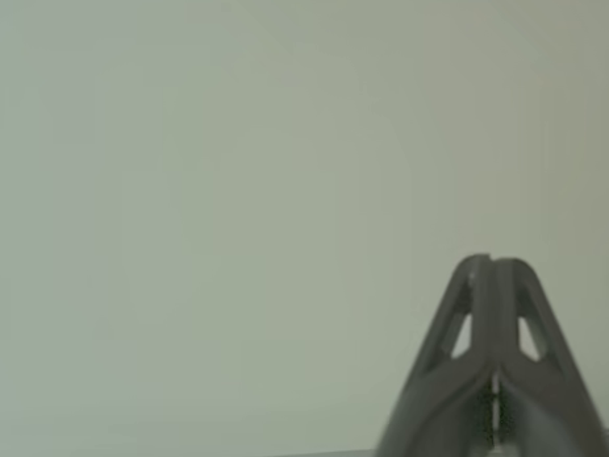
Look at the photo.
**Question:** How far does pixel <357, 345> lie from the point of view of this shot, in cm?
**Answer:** 89.3 centimeters

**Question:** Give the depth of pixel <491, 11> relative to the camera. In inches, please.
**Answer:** 25.2 inches

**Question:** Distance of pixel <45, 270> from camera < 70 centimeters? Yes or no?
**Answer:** no

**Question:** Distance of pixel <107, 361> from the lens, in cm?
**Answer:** 95.3 centimeters

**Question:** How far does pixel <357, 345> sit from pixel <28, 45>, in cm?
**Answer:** 51.1 centimeters

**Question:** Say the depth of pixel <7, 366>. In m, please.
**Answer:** 0.975 meters

